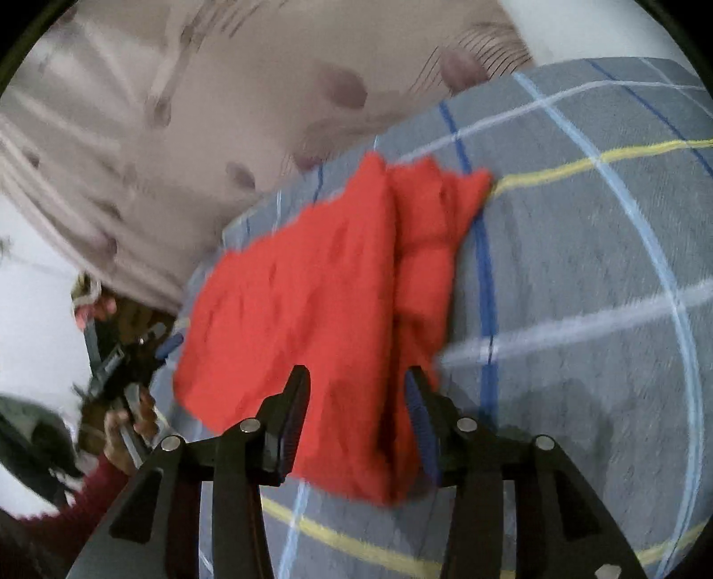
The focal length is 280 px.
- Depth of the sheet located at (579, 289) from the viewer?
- 3.9 inches
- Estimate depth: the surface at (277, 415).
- 3.3 inches
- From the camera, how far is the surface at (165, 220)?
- 22.1 inches
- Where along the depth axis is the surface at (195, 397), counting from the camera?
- 10.8 inches
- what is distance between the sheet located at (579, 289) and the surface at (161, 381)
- 27.2 inches
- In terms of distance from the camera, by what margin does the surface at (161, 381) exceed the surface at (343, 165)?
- 5.3 inches
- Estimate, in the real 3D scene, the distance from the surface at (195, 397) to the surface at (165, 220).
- 20.7 inches
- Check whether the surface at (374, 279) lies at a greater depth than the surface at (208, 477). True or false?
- true
